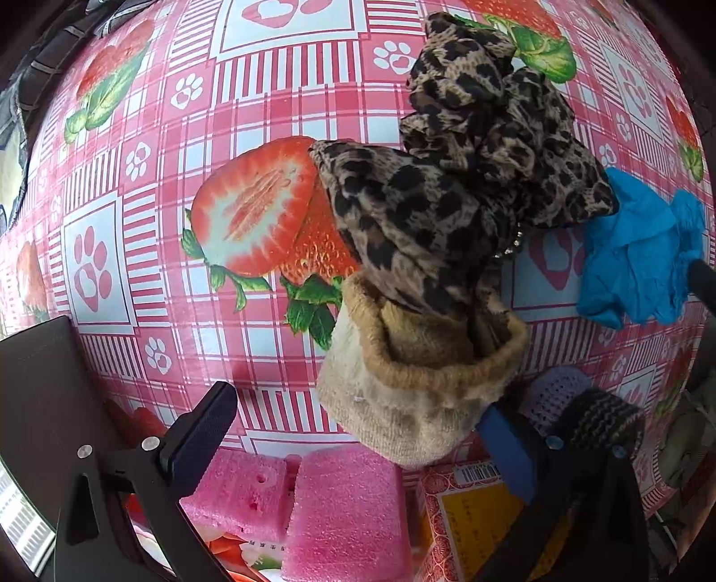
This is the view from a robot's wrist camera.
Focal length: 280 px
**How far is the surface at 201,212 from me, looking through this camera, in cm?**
I'd say 8.7 cm.

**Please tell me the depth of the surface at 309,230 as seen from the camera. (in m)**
Its depth is about 0.091 m.

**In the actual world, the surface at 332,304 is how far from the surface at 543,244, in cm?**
The distance is about 9.0 cm.

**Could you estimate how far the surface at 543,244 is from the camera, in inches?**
Around 3.6 in.

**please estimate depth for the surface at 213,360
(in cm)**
Close to 10.7 cm.

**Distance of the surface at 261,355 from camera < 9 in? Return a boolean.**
true

